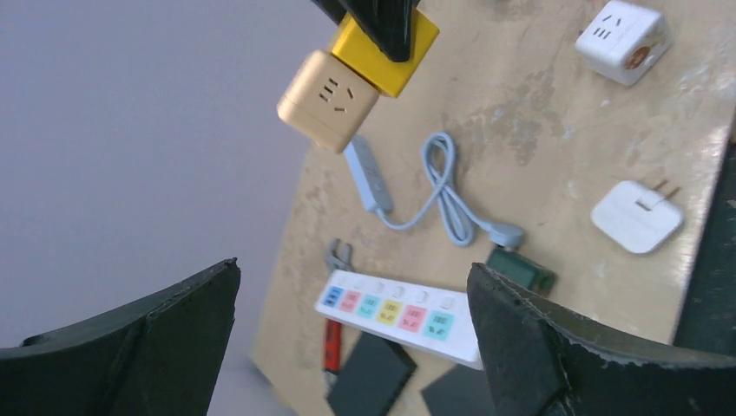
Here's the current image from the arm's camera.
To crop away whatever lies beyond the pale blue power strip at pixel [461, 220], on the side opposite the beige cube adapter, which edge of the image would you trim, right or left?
right
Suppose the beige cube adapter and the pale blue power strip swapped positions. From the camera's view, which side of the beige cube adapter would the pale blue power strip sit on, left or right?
left
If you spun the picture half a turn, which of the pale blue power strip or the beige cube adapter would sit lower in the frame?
the beige cube adapter
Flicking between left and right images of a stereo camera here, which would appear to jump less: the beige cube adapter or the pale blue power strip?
the pale blue power strip
